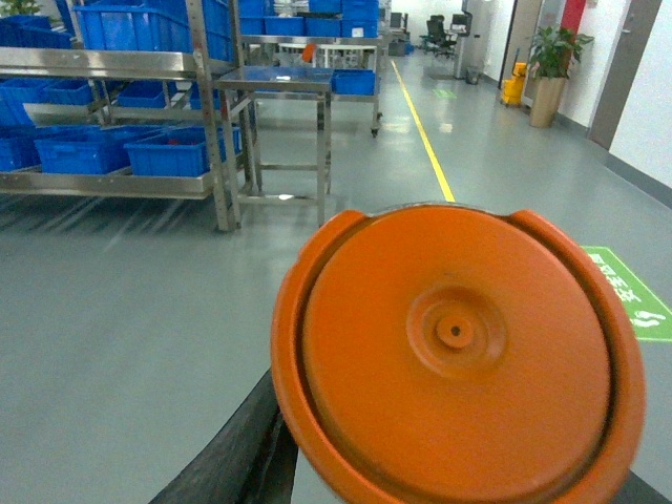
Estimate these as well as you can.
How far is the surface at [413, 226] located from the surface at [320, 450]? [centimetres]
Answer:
3.9cm.
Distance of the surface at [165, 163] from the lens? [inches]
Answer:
78.8in.
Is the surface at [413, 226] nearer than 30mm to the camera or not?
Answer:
No.
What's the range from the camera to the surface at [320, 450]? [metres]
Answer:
0.066m.
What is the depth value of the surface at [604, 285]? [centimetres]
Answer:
6.8cm.
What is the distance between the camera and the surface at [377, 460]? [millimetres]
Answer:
65mm.
